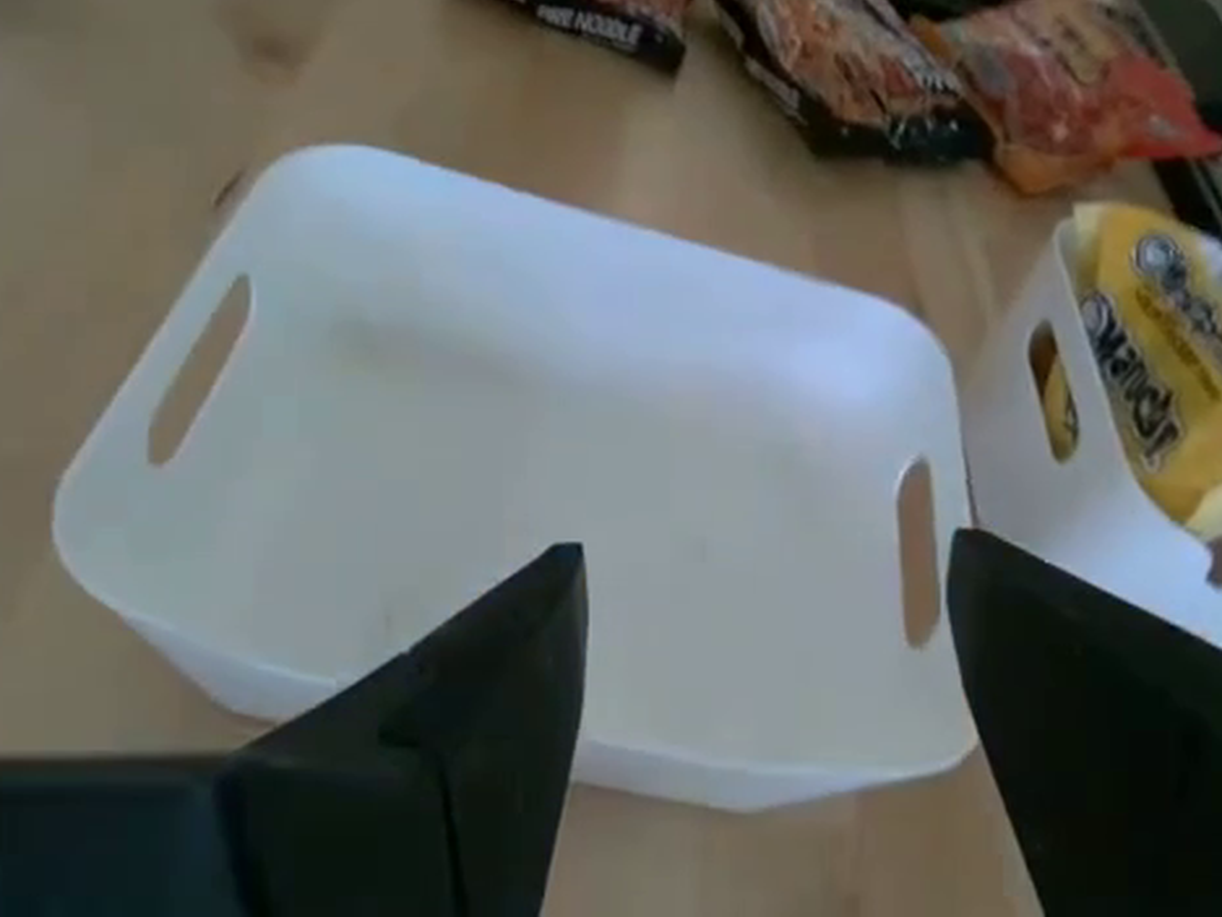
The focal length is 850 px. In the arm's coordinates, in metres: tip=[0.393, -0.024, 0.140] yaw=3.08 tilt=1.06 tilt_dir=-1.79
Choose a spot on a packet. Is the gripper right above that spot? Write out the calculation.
Packet: pixel (868, 97)
Going straight down, the gripper lands at: (555, 849)
Offset right in the picture ≈ 0.117 m
Offset up in the picture ≈ 0.340 m
Picture right, in the arm's axes = (cos(yaw), sin(yaw)) = (cos(3.08), sin(3.08)) = (-0.998, 0.062)
Picture up, in the arm's axes = (-sin(yaw), cos(yaw)) = (-0.062, -0.998)
Move = offset right × picture right + offset up × picture up = 0.117 × (-0.998, 0.062) + 0.340 × (-0.062, -0.998) = (-0.138, -0.332) m
Target = tip + move = (0.393, -0.024) + (-0.138, -0.332) = (0.255, -0.356) m
Distance to move = √((-0.138)² + (-0.332)²) = 0.360 m
Lined up (within 0.02 m)? 0.360 ≥ 0.02, so no
